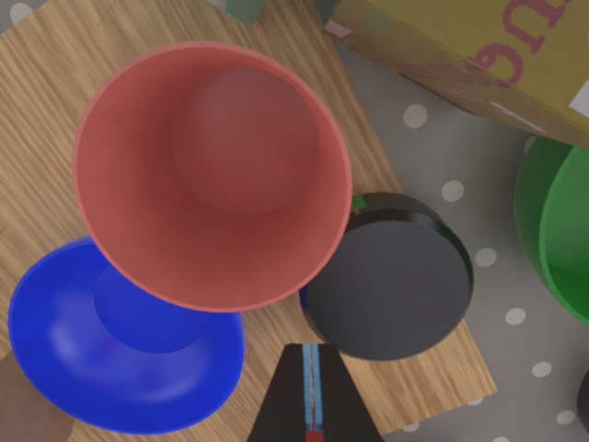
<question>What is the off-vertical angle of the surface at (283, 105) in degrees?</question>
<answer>90°.</answer>
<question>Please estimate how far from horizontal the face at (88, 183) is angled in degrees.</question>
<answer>87°.</answer>
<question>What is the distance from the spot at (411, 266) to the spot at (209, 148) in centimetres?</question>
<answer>11 cm.</answer>
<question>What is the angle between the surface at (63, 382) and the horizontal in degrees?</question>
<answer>77°.</answer>
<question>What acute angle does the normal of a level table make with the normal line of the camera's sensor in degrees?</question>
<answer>21°.</answer>
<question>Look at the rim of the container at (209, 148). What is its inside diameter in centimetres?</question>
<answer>9 cm.</answer>
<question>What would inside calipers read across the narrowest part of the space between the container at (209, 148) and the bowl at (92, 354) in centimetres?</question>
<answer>1 cm.</answer>
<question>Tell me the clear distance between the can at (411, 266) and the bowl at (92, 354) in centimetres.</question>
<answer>3 cm.</answer>
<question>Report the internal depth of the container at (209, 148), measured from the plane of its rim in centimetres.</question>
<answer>8 cm.</answer>
